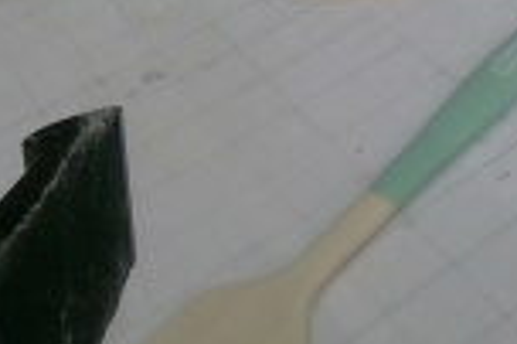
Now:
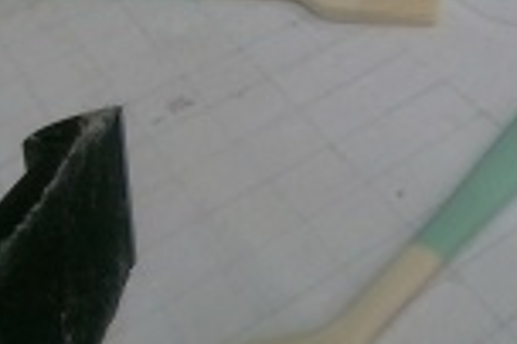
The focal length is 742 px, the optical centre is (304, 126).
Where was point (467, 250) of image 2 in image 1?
[422, 198]
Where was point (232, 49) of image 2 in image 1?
[204, 24]
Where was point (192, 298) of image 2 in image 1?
[158, 252]
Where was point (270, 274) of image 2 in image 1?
[232, 227]
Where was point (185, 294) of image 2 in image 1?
[152, 249]
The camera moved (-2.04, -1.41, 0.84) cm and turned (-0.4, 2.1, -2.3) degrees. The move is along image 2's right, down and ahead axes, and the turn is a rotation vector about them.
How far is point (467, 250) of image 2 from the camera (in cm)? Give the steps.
Same point in image 1: (422, 198)
Lens distortion: small
Without the rotation = (422, 198) rotated by (0.4, -2.1, 2.3) degrees = (391, 197)
Shift in x = 391 − 467 = -76 px
Pixels from centre = 391 − 304 = 87 px
Depth = (focal length × move right − pixels from centre × move ahead) ÷ shift = (742 × (-2.04) − 87 × 0.84) ÷ (-76) = (-1513.68 − 73.08) ÷ (-76) = -1586.76 ÷ (-76) = 20.9 cm
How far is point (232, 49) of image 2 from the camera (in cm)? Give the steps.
Same point in image 1: (204, 24)
Lens distortion: small
Without the rotation = (204, 24) rotated by (0.4, -2.1, 2.3) degrees = (180, 14)
Shift in x = 180 − 232 = -52 px
Pixels from centre = 180 − 304 = -124 px
Depth = (focal length × move right − pixels from centre × move ahead) ÷ shift = (742 × (-2.04) − (-124) × 0.84) ÷ (-52) = (-1513.68 − (-104.16)) ÷ (-52) = -1409.52 ÷ (-52) = 27.1 cm
